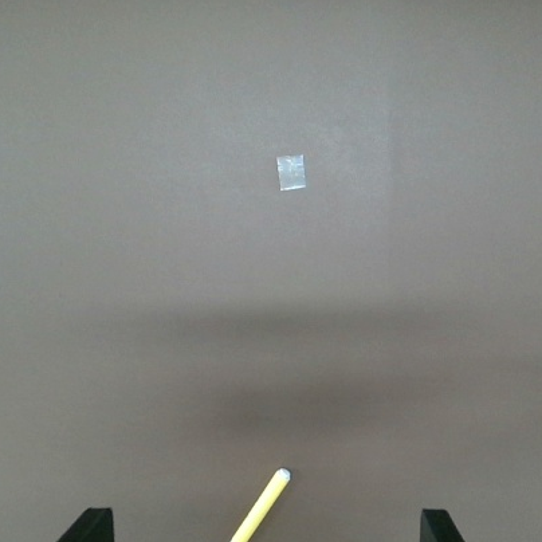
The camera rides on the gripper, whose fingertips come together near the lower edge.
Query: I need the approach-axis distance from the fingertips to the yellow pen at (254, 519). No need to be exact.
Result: 14 inches
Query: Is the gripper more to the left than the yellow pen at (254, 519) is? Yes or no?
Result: no
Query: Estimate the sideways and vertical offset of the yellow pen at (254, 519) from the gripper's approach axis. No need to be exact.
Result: 2 inches to the left / 7 inches down
